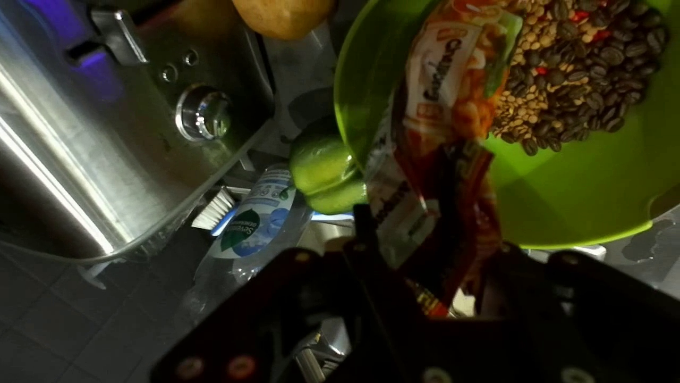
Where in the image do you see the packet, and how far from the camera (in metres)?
[443,90], 0.150 metres

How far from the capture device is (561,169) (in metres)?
0.261

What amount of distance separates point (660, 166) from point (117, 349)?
0.629 meters

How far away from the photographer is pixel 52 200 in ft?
0.697

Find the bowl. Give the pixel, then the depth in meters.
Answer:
[557, 213], 0.249 meters

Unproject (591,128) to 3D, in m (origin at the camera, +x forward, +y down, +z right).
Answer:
(0.243, -0.039, 0.156)

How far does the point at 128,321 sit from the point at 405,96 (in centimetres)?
55.7

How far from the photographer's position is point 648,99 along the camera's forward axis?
0.220 metres

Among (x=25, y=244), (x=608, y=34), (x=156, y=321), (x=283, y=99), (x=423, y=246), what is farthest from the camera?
(x=156, y=321)

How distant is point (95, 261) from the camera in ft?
0.809

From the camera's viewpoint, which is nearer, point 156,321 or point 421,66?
point 421,66

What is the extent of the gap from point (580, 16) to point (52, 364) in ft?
2.013

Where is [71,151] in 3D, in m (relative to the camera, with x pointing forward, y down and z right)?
(0.203, -0.021, -0.140)

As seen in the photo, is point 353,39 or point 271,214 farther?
point 271,214

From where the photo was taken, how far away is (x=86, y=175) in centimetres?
21.3

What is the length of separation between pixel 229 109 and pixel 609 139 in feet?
0.795

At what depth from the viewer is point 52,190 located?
20.9cm

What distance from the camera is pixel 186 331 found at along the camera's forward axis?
0.318 metres

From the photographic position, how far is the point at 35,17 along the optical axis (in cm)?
17.1
